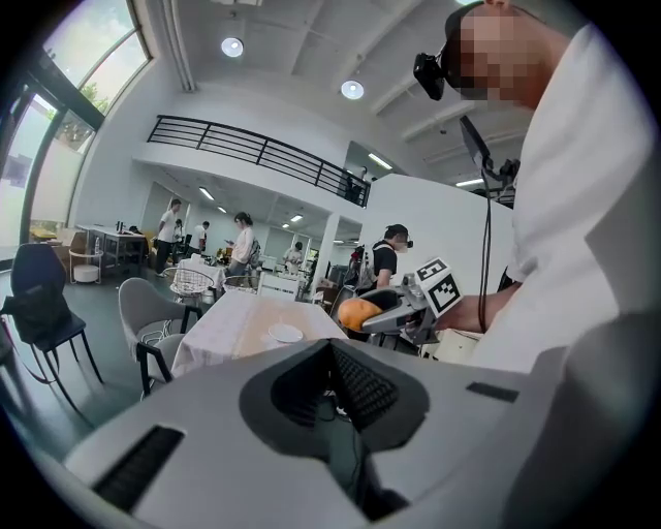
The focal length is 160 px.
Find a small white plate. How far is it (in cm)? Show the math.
Location: (285, 333)
Endpoints: (268, 329), (302, 337)
Size in the image = sqrt((302 - 268)^2 + (337 - 329)^2) = 35 px
Real size: about 15.3 cm
Distance = focal length * real size / size in the image = 160 * 15.3 / 35 = 69.9 cm
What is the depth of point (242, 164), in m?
2.853
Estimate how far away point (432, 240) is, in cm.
240.0
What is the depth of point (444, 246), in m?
2.189
